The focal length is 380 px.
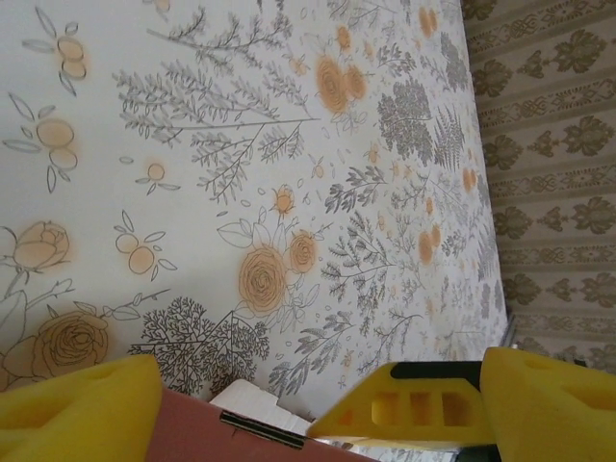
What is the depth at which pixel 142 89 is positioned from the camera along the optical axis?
0.176 meters

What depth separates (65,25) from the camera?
0.500 ft

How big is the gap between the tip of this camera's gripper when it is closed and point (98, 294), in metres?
0.109

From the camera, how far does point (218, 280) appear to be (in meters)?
0.202

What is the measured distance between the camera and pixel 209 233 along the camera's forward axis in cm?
20.0

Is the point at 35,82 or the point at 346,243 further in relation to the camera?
the point at 346,243

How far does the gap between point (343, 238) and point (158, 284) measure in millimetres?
160

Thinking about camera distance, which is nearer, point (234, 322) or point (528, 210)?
point (234, 322)

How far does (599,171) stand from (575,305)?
25.4 centimetres

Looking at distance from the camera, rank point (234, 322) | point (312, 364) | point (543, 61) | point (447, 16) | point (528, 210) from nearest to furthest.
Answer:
point (234, 322), point (312, 364), point (447, 16), point (543, 61), point (528, 210)

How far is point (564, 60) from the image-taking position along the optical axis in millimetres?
633

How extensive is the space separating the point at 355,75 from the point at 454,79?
323 mm

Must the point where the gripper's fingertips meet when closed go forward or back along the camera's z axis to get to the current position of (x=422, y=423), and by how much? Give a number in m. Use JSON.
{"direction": "forward", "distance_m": 0.032}

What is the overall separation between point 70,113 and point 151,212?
2.03 inches

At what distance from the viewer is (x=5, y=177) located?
0.436 feet

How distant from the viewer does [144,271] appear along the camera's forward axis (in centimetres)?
17.1

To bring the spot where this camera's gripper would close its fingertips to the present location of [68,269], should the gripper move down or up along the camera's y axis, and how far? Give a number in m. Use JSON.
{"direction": "up", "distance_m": 0.020}

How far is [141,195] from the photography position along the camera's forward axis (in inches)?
6.78

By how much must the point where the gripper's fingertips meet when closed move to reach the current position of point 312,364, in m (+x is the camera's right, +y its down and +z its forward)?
(-0.001, 0.057, 0.164)

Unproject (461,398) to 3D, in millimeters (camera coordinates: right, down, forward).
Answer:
(51, 57, 127)

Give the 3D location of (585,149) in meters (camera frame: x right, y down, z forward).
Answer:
(0.475, -0.142, 0.642)

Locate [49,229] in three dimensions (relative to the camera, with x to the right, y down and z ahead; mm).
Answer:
(-100, -1, 142)

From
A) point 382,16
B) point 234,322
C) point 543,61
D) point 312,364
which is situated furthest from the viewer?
point 543,61

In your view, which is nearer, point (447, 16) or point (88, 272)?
point (88, 272)

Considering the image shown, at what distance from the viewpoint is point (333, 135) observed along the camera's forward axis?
11.87 inches

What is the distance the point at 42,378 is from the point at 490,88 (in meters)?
0.794

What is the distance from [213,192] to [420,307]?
0.288 m
